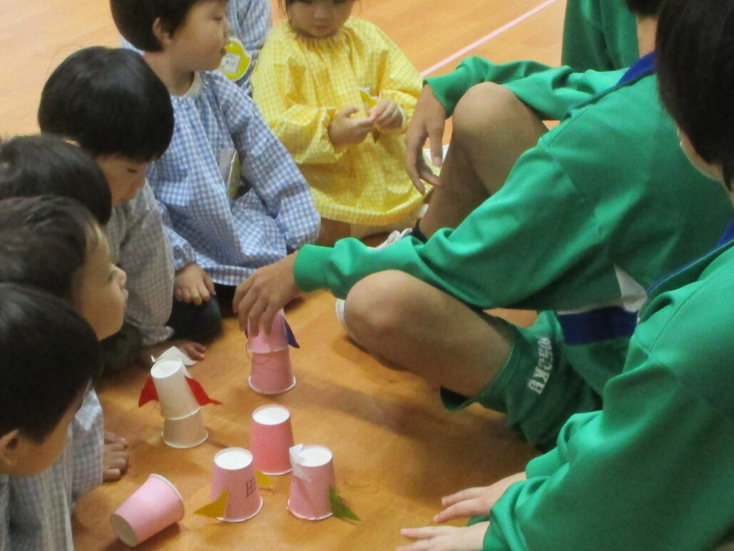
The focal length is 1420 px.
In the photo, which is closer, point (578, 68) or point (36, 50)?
point (578, 68)

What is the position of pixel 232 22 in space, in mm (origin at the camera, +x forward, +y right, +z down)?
(2963, -281, -524)

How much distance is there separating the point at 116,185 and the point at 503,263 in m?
0.70

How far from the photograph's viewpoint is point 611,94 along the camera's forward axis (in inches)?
73.8

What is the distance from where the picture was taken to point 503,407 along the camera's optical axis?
2.27 meters

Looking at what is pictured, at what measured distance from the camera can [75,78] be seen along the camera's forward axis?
7.20 feet

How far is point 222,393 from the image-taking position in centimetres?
244

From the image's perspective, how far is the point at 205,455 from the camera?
2.27 metres

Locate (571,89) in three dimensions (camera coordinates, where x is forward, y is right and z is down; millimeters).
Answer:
(2351, 332, -302)

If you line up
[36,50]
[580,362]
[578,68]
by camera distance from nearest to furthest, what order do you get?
[580,362]
[578,68]
[36,50]

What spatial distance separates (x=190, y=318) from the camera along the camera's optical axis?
2581mm

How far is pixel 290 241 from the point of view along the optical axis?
110 inches

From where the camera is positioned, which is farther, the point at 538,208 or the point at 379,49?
the point at 379,49

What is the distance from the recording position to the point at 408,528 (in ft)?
6.38

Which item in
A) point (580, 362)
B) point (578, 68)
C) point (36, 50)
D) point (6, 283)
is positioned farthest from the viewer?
point (36, 50)

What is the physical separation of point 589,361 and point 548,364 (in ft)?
0.34

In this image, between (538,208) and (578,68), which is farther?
(578,68)

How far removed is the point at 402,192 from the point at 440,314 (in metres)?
0.90

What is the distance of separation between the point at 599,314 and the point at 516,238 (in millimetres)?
200

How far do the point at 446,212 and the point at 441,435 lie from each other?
40 cm

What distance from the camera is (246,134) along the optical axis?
2.72m

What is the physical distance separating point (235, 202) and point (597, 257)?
3.50ft

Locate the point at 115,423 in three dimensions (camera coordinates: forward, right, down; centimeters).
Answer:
(235, -42, 25)
